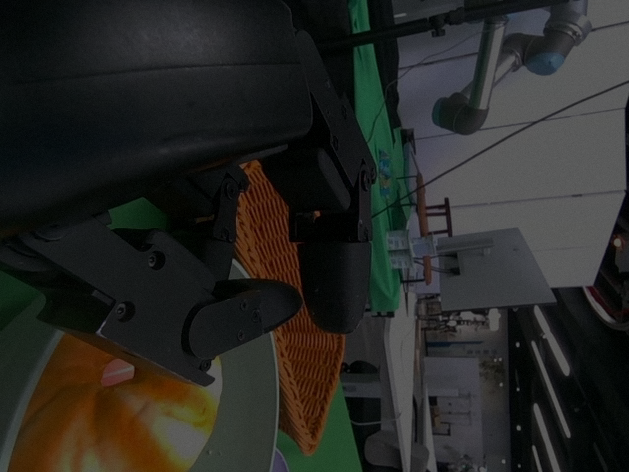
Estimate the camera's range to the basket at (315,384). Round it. 44 cm
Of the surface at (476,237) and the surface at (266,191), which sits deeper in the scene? the surface at (476,237)
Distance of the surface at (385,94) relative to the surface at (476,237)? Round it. 80 cm
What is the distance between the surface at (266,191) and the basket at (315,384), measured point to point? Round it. 23 cm
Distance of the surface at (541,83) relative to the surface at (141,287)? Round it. 206 cm
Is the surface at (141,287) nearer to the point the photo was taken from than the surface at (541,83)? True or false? true
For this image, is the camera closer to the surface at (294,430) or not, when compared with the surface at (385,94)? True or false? true
